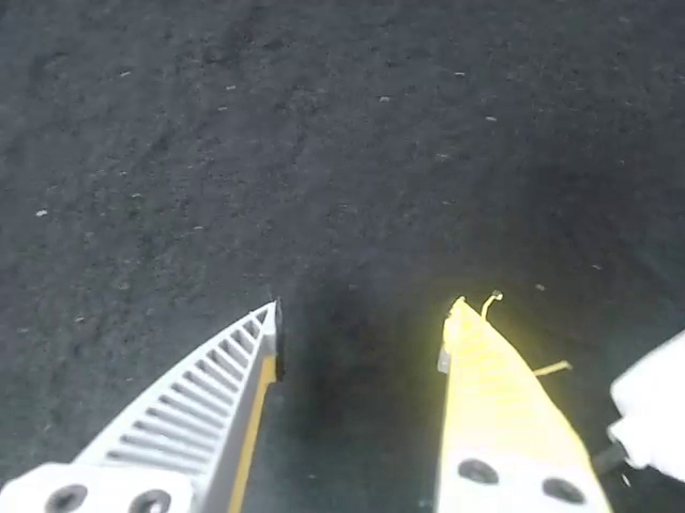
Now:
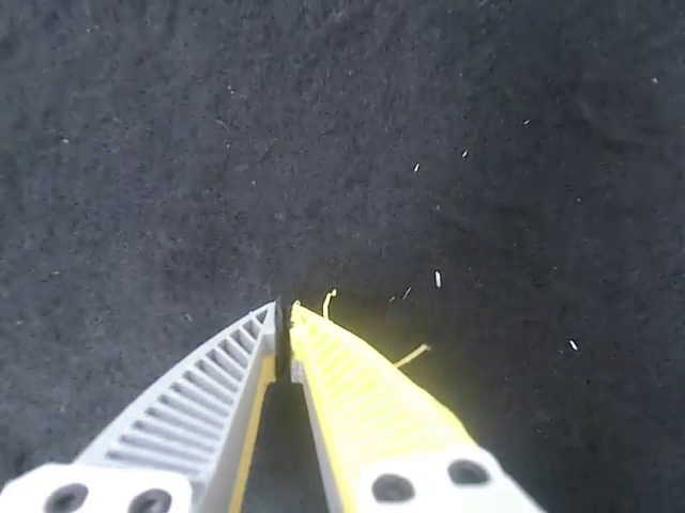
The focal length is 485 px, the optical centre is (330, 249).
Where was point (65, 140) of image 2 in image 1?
[197, 227]
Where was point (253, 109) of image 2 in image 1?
[358, 222]
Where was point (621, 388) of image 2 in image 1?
out of view
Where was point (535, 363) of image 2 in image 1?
hidden
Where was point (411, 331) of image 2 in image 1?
hidden
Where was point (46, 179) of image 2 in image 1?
[176, 257]
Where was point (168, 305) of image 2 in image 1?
hidden
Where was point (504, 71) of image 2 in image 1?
[579, 217]
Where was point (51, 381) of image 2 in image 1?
hidden
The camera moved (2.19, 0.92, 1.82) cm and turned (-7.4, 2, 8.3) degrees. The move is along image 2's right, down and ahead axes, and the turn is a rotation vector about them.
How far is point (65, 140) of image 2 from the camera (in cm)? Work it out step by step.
Same point in image 1: (197, 227)
Lens distortion: small
With the camera's turn undone = (197, 227) rotated by (7.4, -2, -8.3) degrees = (171, 184)
Shift in x = 171 - 65 = 106 px
Pixels from centre = 171 - 330 = -159 px
Depth = (focal length * move right - pixels from centre * move ahead) / shift = (485 * 2.19 - (-159) * 1.82) / 106 = (1062.15 - (-289.38)) / 106 = 1351.53 / 106 = 12.8 cm
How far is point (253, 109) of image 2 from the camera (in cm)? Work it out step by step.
Same point in image 1: (358, 222)
Lens distortion: small
With the camera's turn undone = (358, 222) rotated by (7.4, -2, -8.3) degrees = (333, 156)
Shift in x = 333 - 253 = 80 px
Pixels from centre = 333 - 330 = 3 px
Depth = (focal length * move right - pixels from centre * move ahead) / shift = (485 * 2.19 - 3 * 1.82) / 80 = (1062.15 - 5.46) / 80 = 1056.69 / 80 = 13.2 cm
